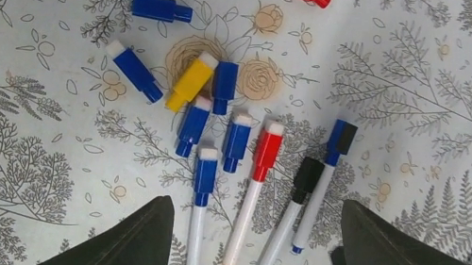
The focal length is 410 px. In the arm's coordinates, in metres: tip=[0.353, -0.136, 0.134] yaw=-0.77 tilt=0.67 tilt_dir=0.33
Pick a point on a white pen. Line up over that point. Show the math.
White pen: pixel (209, 154)
Where the gripper would land: (197, 135)
Offset right in the picture ≈ 0.007 m
Offset up in the picture ≈ -0.013 m
Picture right, in the arm's axes = (cos(yaw), sin(yaw)) = (cos(-0.77), sin(-0.77)) = (0.718, -0.696)
Picture up, in the arm's axes = (-sin(yaw), cos(yaw)) = (0.696, 0.718)
Move = offset right · picture right + offset up · picture up = 0.007 · (0.718, -0.696) + (-0.013) · (0.696, 0.718) = (-0.004, -0.014) m
Goal = tip + move = (0.353, -0.136) + (-0.004, -0.014) = (0.349, -0.150) m
Length of the move = √((-0.004)² + (-0.014)²) = 0.015 m
Lined up to begin with (within 0.02 m)? 0.015 < 0.02, so yes
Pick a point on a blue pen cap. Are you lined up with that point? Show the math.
Blue pen cap: pixel (226, 74)
Where the gripper would land: (197, 135)
Offset right in the picture ≈ 0.019 m
Offset up in the picture ≈ 0.038 m
Picture right, in the arm's axes = (cos(yaw), sin(yaw)) = (cos(-0.77), sin(-0.77)) = (0.718, -0.696)
Picture up, in the arm's axes = (-sin(yaw), cos(yaw)) = (0.696, 0.718)
Move = offset right · picture right + offset up · picture up = 0.019 · (0.718, -0.696) + 0.038 · (0.696, 0.718) = (0.040, 0.014) m
Goal = tip + move = (0.353, -0.136) + (0.040, 0.014) = (0.393, -0.122) m
Length of the move = √(0.040² + 0.014²) = 0.042 m
Lined up (within 0.02 m)? 0.042 ≥ 0.02, so no
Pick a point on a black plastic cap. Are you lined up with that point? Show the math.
Black plastic cap: pixel (311, 166)
Where the gripper would land: (197, 135)
Offset right in the picture ≈ 0.081 m
Offset up in the picture ≈ -0.029 m
Picture right, in the arm's axes = (cos(yaw), sin(yaw)) = (cos(-0.77), sin(-0.77)) = (0.718, -0.696)
Picture up, in the arm's axes = (-sin(yaw), cos(yaw)) = (0.696, 0.718)
Move = offset right · picture right + offset up · picture up = 0.081 · (0.718, -0.696) + (-0.029) · (0.696, 0.718) = (0.038, -0.077) m
Goal = tip + move = (0.353, -0.136) + (0.038, -0.077) = (0.391, -0.213) m
Length of the move = √(0.038² + (-0.077)²) = 0.086 m
Lined up (within 0.02 m)? 0.086 ≥ 0.02, so no
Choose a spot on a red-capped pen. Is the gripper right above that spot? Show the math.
Red-capped pen: pixel (270, 140)
Where the gripper would land: (197, 135)
Offset right in the picture ≈ 0.048 m
Offset up in the picture ≈ -0.006 m
Picture right, in the arm's axes = (cos(yaw), sin(yaw)) = (cos(-0.77), sin(-0.77)) = (0.718, -0.696)
Picture up, in the arm's axes = (-sin(yaw), cos(yaw)) = (0.696, 0.718)
Move = offset right · picture right + offset up · picture up = 0.048 · (0.718, -0.696) + (-0.006) · (0.696, 0.718) = (0.030, -0.038) m
Goal = tip + move = (0.353, -0.136) + (0.030, -0.038) = (0.383, -0.174) m
Length of the move = √(0.030² + (-0.038)²) = 0.048 m
Lined up (within 0.02 m)? 0.048 ≥ 0.02, so no
